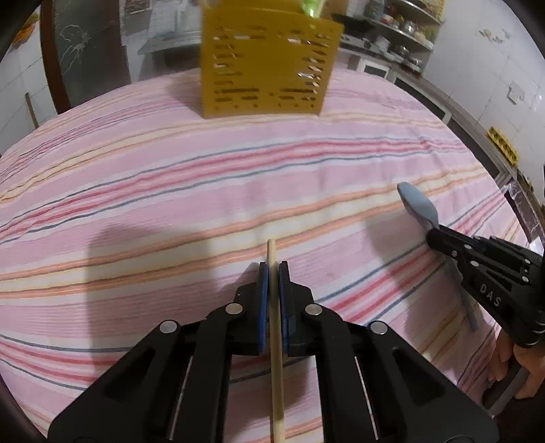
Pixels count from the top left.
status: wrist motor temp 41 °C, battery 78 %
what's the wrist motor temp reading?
41 °C
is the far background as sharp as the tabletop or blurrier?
Blurrier
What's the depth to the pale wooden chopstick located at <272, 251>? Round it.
0.13 meters
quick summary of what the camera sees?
A black gripper reaches over a striped cloth with a pale wooden stick, a metal utensil held at the right, and a yellow slotted container at the back.
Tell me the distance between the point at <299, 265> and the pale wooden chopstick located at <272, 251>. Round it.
0.02 meters
